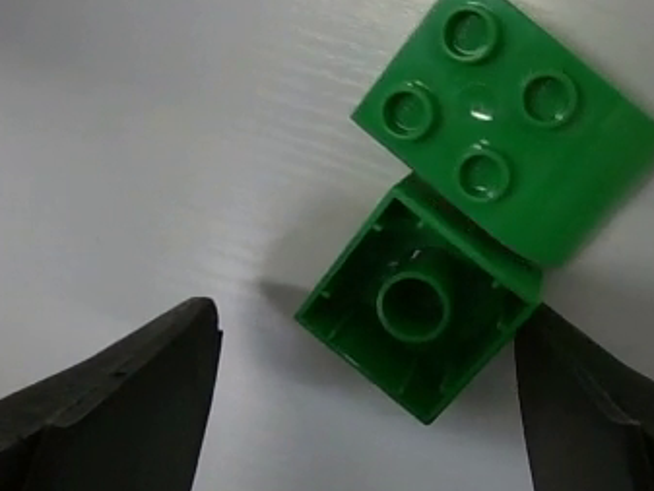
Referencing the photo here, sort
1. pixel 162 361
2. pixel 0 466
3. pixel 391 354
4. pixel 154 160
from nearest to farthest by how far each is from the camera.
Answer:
pixel 0 466 → pixel 162 361 → pixel 391 354 → pixel 154 160

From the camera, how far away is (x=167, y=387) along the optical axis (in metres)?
0.120

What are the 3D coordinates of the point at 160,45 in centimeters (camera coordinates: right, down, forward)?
(-3.4, -4.1, 15.8)

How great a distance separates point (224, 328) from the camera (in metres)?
0.170

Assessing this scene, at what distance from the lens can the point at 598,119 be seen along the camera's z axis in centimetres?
11.7

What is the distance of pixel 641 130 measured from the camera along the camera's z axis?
0.377 ft

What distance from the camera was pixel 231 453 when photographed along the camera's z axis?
0.179 m

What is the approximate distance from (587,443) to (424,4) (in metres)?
0.084

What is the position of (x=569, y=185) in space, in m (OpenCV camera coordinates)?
(0.040, -0.010, 0.121)

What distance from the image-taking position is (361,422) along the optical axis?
166 mm

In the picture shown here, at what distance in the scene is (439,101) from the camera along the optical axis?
0.409 feet

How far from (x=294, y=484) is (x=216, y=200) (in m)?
0.067

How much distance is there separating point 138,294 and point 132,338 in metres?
0.054

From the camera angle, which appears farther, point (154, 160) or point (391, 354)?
point (154, 160)

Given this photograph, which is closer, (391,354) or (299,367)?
(391,354)

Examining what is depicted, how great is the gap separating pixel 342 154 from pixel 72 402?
0.245 feet

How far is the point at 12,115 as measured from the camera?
0.173 metres

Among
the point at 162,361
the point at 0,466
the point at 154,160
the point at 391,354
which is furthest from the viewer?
the point at 154,160

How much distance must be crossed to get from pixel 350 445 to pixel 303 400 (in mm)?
14

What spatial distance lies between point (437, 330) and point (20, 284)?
10.6 centimetres

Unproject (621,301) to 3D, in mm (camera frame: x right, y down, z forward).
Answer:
(56, 11, 141)

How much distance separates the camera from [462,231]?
0.130 meters

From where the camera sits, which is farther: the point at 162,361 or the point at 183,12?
the point at 183,12
